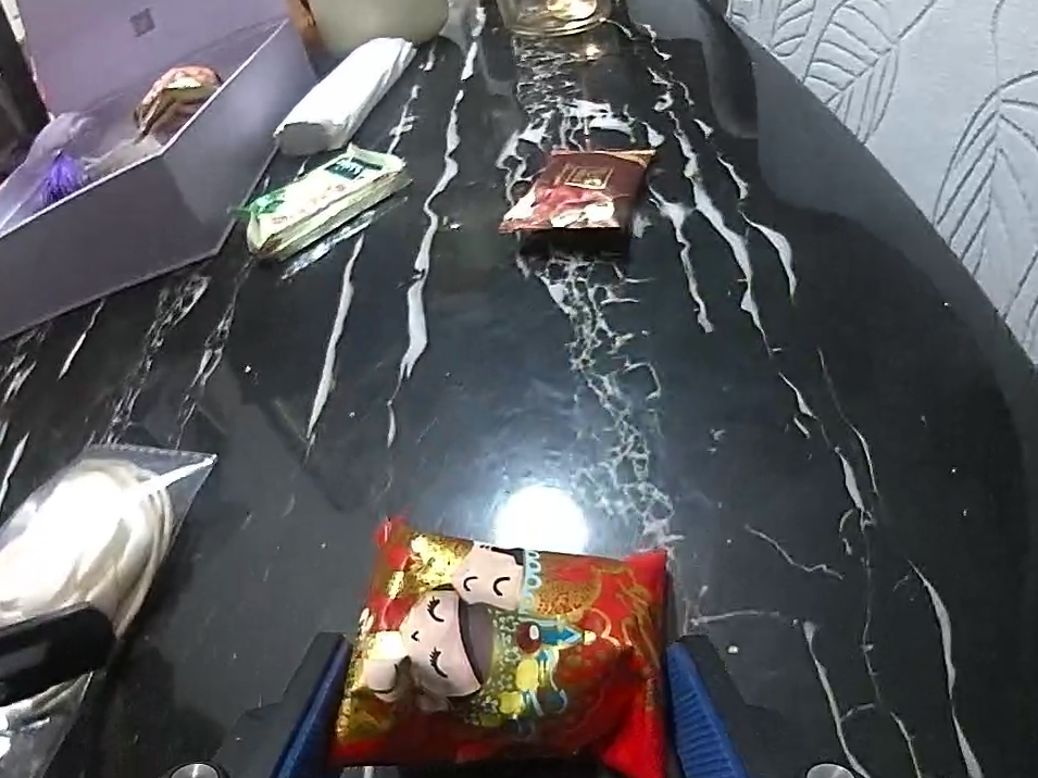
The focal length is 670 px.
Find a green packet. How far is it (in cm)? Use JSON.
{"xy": [335, 192], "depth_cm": 26.0}
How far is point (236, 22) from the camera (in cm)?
35.5
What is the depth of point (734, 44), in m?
0.314
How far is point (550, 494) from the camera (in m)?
0.157
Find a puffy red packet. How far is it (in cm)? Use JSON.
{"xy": [485, 653], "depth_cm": 10.1}
